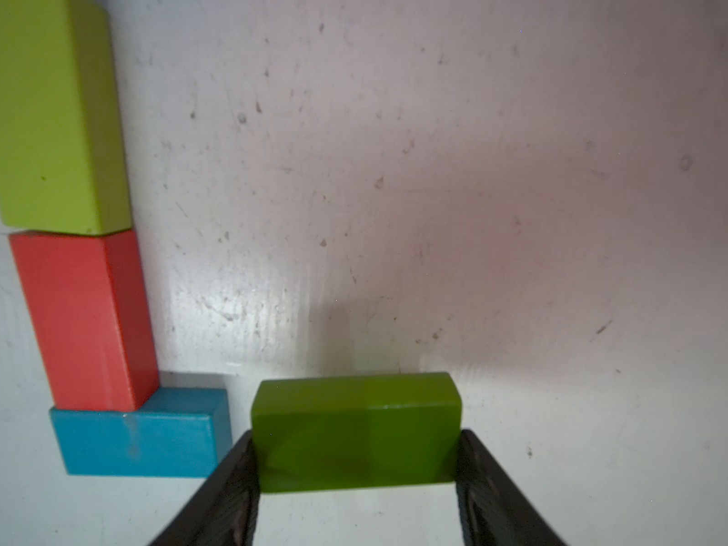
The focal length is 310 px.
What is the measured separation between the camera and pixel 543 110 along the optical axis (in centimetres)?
9.8

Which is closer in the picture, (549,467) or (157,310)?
(157,310)

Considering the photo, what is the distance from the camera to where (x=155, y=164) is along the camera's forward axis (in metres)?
0.10

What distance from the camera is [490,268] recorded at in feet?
0.37

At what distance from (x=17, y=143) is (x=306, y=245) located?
8.7 cm

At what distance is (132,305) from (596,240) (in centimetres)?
16.8

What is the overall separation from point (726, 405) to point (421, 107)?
175mm

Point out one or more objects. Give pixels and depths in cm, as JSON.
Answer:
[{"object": "dark green block", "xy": [356, 429], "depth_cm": 8.9}]

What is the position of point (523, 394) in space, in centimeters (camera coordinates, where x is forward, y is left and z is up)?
(12.8, -6.8, -4.8)

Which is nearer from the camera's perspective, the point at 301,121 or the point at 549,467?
the point at 301,121

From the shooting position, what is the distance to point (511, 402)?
130 mm

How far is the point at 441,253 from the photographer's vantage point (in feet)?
0.36

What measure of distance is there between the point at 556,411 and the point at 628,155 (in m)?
0.10

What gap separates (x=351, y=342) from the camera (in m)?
0.12

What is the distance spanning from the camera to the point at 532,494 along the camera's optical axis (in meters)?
0.14

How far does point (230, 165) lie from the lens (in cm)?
10.1

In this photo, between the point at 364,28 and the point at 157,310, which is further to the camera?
the point at 157,310

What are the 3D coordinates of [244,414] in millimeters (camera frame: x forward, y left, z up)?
(131, 51, -57)
